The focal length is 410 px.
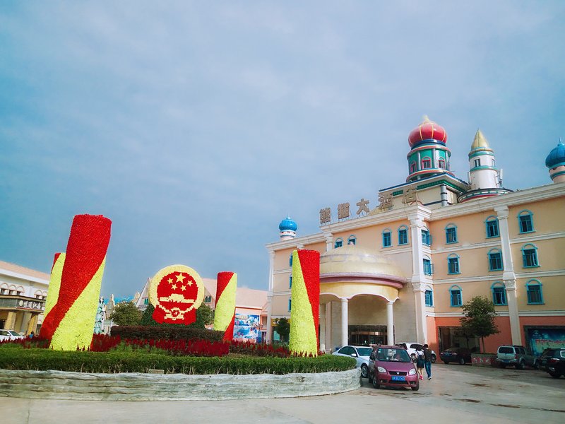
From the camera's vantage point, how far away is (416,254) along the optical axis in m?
29.2

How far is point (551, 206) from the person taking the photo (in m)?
25.4

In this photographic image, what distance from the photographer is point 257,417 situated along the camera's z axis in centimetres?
781

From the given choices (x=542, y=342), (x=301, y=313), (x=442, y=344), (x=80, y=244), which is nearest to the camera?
(x=80, y=244)

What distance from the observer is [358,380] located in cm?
1321

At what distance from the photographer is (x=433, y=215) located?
1214 inches

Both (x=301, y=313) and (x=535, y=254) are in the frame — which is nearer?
(x=301, y=313)

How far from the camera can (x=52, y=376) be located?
28.4 feet

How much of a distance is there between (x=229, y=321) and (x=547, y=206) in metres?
20.6

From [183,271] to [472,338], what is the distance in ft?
68.8

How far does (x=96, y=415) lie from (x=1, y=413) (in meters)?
1.56

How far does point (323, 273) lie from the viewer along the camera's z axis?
88.7ft

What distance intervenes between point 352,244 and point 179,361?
22724 millimetres

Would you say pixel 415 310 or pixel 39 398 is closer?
pixel 39 398

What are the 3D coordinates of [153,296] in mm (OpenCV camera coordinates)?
(-5807, 3802, 18516)

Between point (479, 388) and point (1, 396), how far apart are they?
13843 millimetres

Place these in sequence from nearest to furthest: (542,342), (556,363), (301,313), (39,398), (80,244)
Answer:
(39,398) → (80,244) → (301,313) → (556,363) → (542,342)

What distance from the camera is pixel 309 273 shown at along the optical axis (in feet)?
47.9

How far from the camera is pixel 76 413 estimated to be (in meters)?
7.30

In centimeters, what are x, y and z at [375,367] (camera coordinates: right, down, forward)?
(299, 502, 1325)

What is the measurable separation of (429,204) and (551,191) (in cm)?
1176

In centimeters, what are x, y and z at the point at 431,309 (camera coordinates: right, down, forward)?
(1050, 683, 2889)

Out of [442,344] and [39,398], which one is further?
[442,344]
